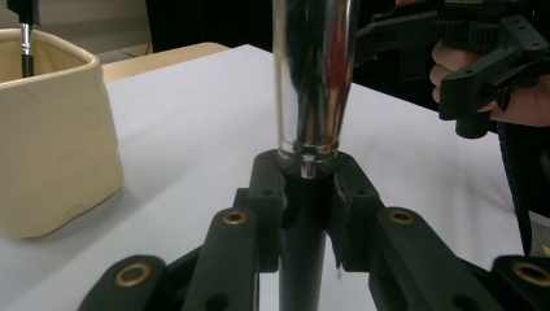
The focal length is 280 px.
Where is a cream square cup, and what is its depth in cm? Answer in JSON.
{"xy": [60, 158], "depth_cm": 16.8}
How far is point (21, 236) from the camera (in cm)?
17.6
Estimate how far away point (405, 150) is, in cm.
35.9
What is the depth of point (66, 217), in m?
0.19
